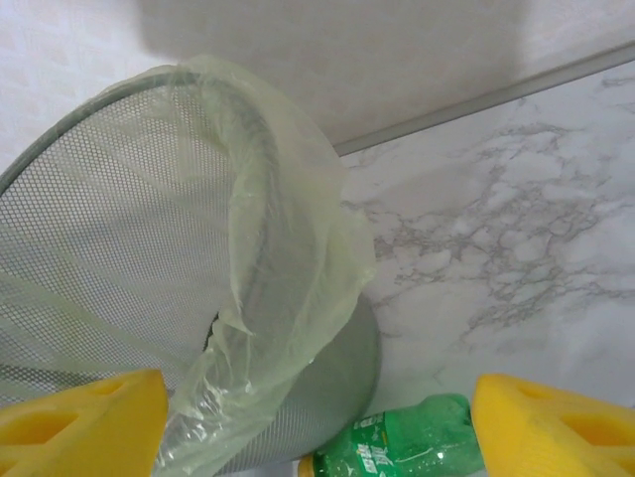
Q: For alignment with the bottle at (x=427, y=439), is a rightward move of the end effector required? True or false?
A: true
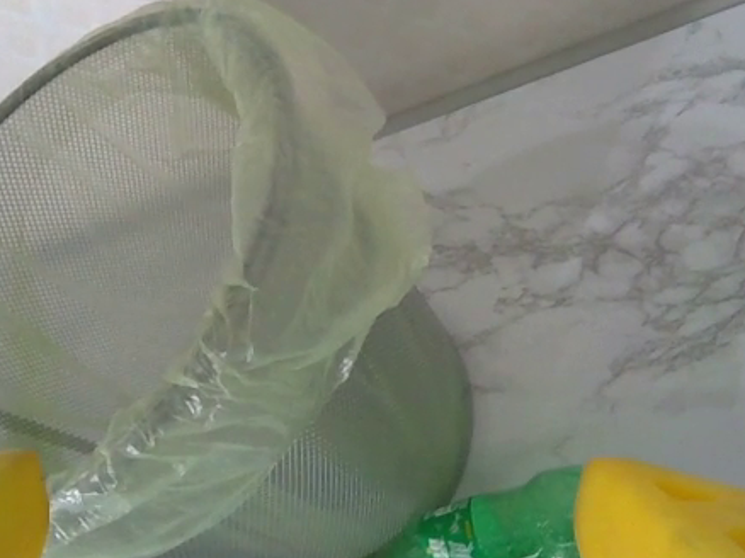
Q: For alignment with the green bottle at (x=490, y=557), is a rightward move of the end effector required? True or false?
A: true
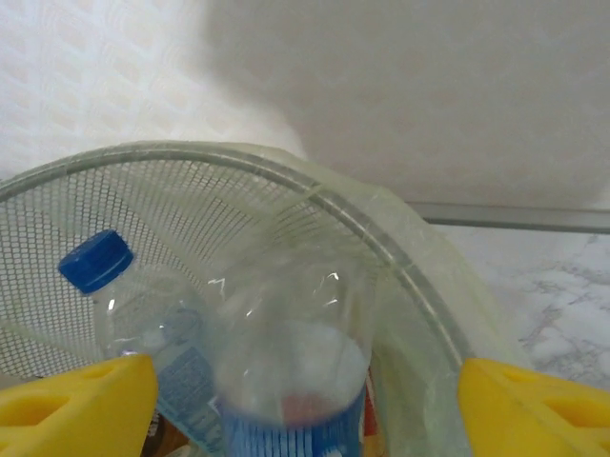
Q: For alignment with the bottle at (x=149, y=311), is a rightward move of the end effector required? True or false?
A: false
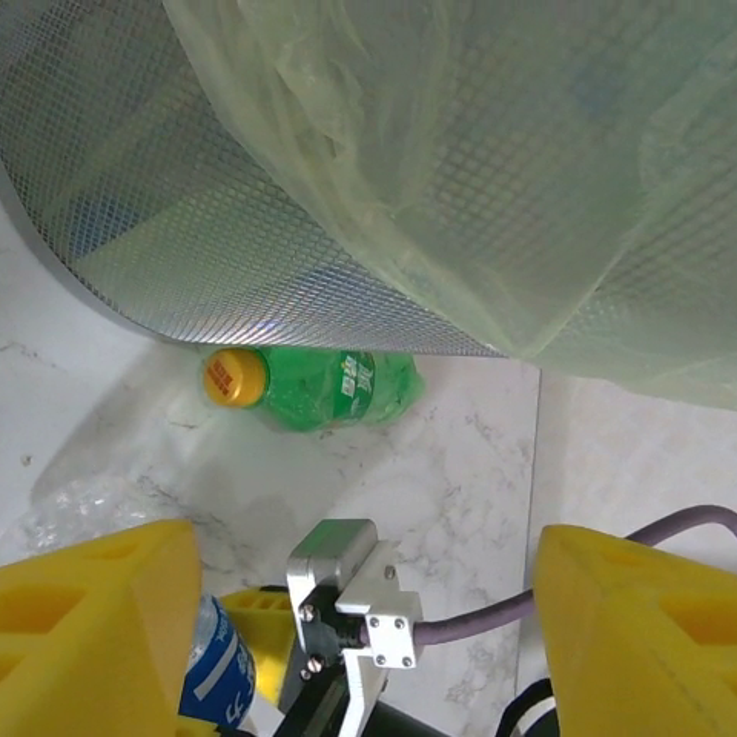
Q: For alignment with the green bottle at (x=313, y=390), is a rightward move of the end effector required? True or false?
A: false
